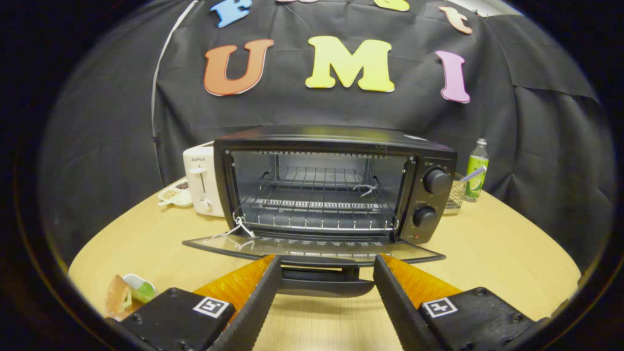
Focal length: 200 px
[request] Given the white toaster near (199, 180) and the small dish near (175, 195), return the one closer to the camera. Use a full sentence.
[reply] Comparing the white toaster near (199, 180) with the small dish near (175, 195), the nearer to the camera is the white toaster.
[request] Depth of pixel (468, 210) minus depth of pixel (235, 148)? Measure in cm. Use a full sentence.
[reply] The offset in depth of pixel (468, 210) relative to pixel (235, 148) is 14.3 cm.
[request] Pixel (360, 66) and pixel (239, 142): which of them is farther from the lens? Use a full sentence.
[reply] Depth comparison of pixel (360, 66) and pixel (239, 142): the farther is pixel (360, 66).
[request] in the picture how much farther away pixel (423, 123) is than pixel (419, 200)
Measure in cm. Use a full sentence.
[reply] The distance from the camera to pixel (423, 123) minus the distance to pixel (419, 200) comes out to 41.5 cm.
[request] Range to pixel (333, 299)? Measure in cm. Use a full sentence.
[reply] By my estimate, pixel (333, 299) is 18.1 cm from the camera.
